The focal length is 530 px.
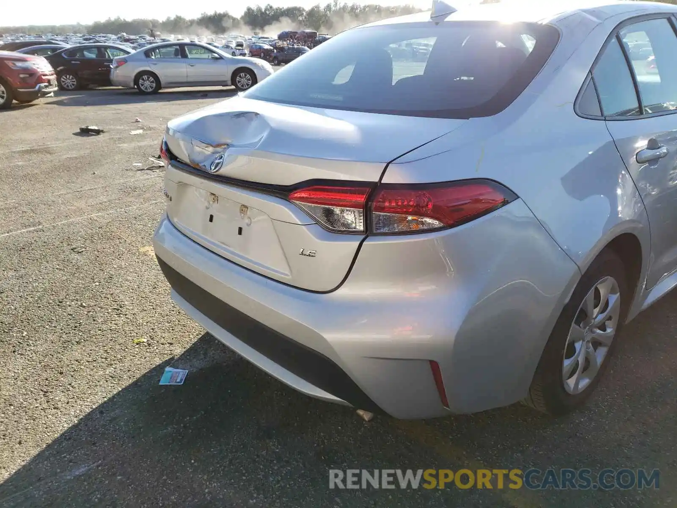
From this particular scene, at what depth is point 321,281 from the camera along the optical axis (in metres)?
1.73

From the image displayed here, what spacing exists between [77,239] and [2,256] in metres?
0.53

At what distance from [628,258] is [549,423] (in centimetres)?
80

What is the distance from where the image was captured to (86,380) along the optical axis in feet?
8.62

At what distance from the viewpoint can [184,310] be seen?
245cm

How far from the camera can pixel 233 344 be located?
2.14m

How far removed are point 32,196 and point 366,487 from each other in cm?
498

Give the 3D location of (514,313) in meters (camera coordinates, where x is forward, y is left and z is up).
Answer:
(1.75, -0.58, -0.20)

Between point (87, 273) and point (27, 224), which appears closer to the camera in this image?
point (87, 273)

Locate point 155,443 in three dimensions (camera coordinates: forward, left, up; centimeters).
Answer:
(222, 77, -79)

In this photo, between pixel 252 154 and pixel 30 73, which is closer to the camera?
pixel 252 154

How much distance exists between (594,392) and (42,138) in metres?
8.71

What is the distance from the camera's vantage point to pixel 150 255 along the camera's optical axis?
409cm

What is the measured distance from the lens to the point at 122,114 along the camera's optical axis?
11.2 m

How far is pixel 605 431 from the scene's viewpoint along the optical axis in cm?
228

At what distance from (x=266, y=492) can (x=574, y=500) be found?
1.13 meters

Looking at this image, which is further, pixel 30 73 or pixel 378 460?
pixel 30 73

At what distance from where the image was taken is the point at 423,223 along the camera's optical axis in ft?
5.27

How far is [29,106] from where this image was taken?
490 inches

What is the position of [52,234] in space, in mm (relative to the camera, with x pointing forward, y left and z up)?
(4445, 2393, 165)

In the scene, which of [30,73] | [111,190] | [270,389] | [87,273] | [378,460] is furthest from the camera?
[30,73]

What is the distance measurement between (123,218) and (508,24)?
380 centimetres

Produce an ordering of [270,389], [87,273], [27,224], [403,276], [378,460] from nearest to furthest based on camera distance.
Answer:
[403,276] < [378,460] < [270,389] < [87,273] < [27,224]
